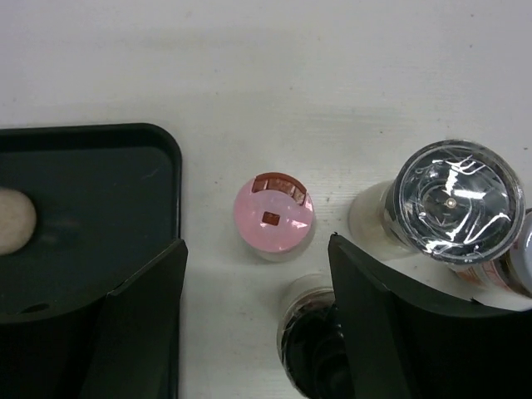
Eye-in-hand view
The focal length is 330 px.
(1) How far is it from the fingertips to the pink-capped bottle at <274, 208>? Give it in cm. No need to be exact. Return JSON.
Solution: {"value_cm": 4}
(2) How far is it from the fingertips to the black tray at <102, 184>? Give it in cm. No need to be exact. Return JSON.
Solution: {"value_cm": 22}
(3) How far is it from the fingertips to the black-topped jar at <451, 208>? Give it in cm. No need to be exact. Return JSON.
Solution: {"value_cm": 10}
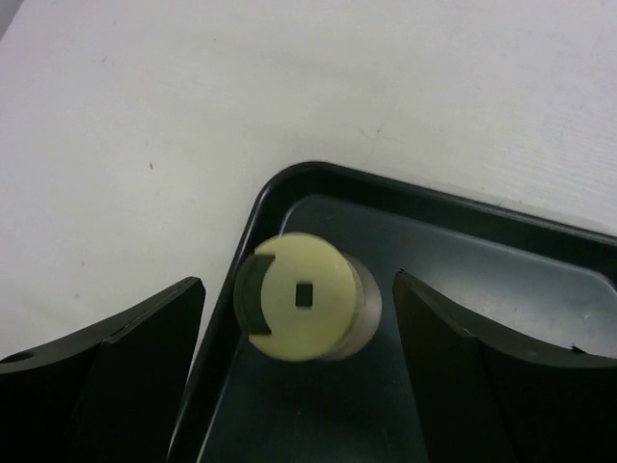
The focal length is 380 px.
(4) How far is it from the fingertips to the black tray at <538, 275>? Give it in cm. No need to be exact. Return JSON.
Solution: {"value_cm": 16}
